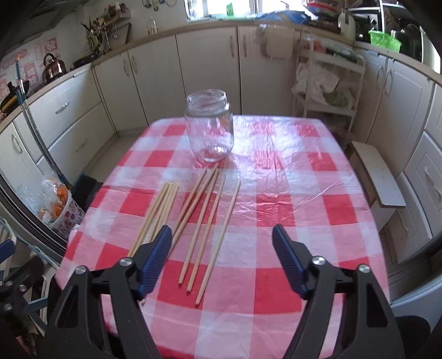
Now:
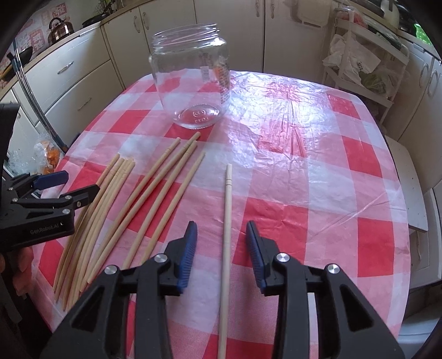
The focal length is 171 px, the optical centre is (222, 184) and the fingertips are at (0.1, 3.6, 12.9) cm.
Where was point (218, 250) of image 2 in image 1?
[247, 221]
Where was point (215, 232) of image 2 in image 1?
[243, 213]
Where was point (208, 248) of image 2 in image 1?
[241, 221]
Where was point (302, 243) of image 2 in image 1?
[291, 211]
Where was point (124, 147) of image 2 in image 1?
[165, 176]
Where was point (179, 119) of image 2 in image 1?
[201, 156]
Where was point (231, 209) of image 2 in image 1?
[248, 201]
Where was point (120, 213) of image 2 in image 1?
[180, 215]
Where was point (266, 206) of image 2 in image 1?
[267, 197]
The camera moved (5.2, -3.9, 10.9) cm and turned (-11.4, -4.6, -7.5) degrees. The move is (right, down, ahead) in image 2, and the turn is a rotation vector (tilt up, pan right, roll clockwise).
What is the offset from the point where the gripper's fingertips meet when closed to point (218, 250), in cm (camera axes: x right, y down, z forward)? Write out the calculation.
Match in image 1: (247, 221)
Lens distortion: small
Without the rotation = (247, 221) rotated by (11.4, 4.6, 7.5) degrees = (258, 191)
Disparity in y = 191 - 250 = -59 px
Pixels from centre = 191 - 184 = 7 px
Depth = (focal length × move down - pixels from centre × move ahead) / disparity = (171 × (-3.9) - 7 × 10.9) / (-59) = (-666.9 - 76.3) / (-59) = -743.2 / (-59) = 12.6 cm
Right of the camera ≈ -0.3 cm
Down from the camera ≈ 5.1 cm
Offset = (right, down, depth) - fingertips = (-0.3, 5.1, 12.6) - (0.1, 3.6, 12.9) = (-0.4, 1.5, -0.3) cm
Between the fingers? maybe
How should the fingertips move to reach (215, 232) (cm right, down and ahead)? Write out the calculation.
Match in image 1: (243, 213)
Lens distortion: small
Without the rotation = (243, 213) rotated by (11.4, 4.6, 7.5) degrees = (255, 182)
Disparity in y = 182 - 232 = -50 px
Pixels from centre = 182 - 184 = -2 px
Depth = (focal length × move down - pixels from centre × move ahead) / disparity = (171 × (-3.9) - (-2) × 10.9) / (-50) = (-666.9 - (-21.8)) / (-50) = -645.1 / (-50) = 12.9 cm
Right of the camera = (x - centre x) × depth / focal length = (215 - 222) × 12.9 / 171 = -0.5 cm
Down from the camera = (y - centre y) × depth / focal length = (232 - 184) × 12.9 / 171 = 3.6 cm
Offset = (right, down, depth) - fingertips = (-0.5, 3.6, 12.9) - (0.1, 3.6, 12.9) = (-0.6, 0.0, 0.0) cm
Between the fingers? yes
